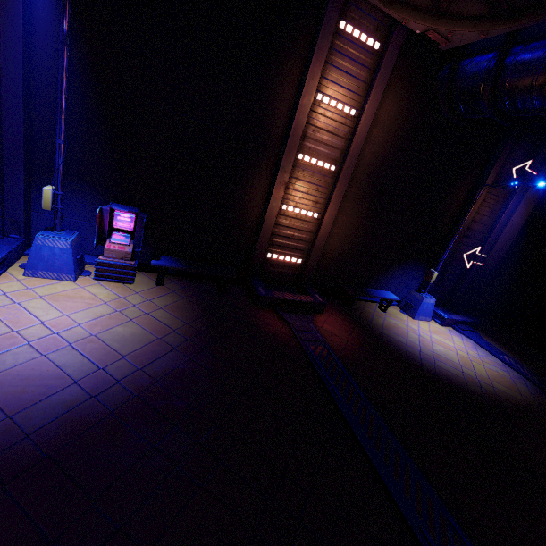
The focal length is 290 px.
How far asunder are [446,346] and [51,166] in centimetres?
1361

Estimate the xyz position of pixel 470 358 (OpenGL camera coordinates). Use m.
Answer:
(7.03, -3.05, -10.15)

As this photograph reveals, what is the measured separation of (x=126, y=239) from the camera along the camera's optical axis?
25.6ft

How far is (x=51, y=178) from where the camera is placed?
7.45m

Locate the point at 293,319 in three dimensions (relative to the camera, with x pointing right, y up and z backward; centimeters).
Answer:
(63, -141, -869)

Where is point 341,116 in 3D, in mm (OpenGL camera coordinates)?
(2134, 4841, -8818)

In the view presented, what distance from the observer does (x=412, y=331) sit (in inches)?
424

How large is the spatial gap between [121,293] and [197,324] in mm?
2174

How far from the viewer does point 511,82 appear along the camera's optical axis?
23.9 feet

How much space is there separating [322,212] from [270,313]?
158 inches

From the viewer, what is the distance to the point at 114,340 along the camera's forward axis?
5.84 metres

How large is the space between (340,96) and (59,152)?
7.58 metres

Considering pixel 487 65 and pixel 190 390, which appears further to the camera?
pixel 487 65

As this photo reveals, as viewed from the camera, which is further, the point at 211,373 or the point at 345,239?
the point at 345,239

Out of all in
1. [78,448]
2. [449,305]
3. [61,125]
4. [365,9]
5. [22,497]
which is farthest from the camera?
[449,305]

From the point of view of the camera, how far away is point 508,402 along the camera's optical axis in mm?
8225

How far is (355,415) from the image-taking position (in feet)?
19.1

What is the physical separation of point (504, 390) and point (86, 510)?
10845 mm

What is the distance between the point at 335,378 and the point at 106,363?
4818 millimetres

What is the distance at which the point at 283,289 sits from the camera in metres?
10.2

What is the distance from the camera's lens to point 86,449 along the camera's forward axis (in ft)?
12.7

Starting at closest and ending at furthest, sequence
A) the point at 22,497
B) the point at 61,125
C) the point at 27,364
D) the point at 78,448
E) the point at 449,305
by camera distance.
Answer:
the point at 22,497
the point at 78,448
the point at 27,364
the point at 61,125
the point at 449,305

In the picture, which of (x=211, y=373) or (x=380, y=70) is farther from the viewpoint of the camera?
(x=380, y=70)
